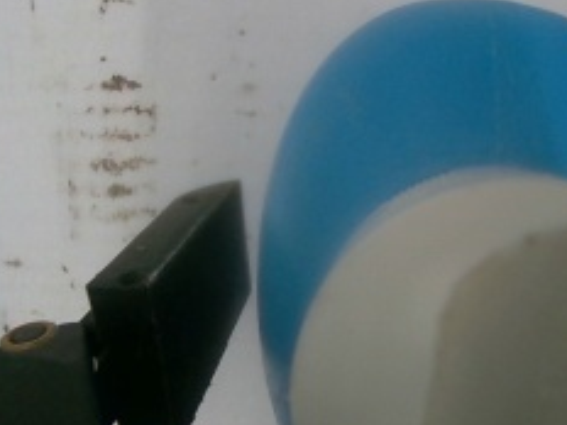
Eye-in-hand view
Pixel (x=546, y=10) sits 0.191 m from the camera.
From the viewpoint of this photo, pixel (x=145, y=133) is 0.234 m away.
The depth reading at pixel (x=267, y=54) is 0.217 m.
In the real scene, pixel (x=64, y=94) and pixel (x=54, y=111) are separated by 0.009 m, point to point.
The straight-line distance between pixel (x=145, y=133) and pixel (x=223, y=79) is 0.041 m.
